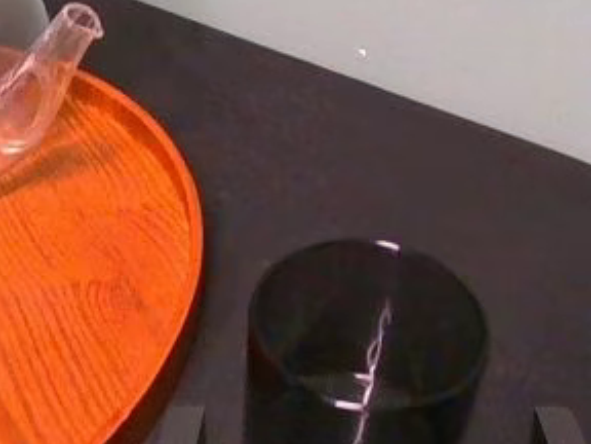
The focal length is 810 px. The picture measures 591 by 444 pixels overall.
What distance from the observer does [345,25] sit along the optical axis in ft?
1.48

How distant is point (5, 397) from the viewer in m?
0.26

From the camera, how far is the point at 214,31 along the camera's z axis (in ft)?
1.61

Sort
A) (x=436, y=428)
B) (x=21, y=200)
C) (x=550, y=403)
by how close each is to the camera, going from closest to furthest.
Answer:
(x=436, y=428)
(x=550, y=403)
(x=21, y=200)

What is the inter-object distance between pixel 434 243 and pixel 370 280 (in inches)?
3.71

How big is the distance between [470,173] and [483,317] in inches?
6.76

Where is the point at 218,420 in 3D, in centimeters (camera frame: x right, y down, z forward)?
(-2.4, 6.2, 25.8)

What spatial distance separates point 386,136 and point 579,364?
0.16 meters

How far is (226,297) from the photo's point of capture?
0.30 m

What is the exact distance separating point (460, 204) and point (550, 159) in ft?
0.23

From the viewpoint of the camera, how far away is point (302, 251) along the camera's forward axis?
0.24 meters

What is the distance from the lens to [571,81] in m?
0.39

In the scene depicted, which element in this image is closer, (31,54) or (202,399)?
(202,399)

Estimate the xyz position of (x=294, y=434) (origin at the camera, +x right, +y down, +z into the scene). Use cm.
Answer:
(0.0, 5.4, 20.9)

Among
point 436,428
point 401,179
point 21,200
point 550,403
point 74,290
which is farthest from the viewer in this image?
point 401,179

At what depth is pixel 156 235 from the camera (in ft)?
1.06

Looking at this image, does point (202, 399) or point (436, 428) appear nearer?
point (436, 428)

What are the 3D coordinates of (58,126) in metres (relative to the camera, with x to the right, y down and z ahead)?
(-0.110, -0.045, 0.382)

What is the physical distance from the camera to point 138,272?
1.001ft

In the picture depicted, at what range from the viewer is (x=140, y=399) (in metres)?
0.24

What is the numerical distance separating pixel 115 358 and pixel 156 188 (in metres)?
0.10

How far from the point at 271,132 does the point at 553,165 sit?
14.0 centimetres

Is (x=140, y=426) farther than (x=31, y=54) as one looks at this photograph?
No
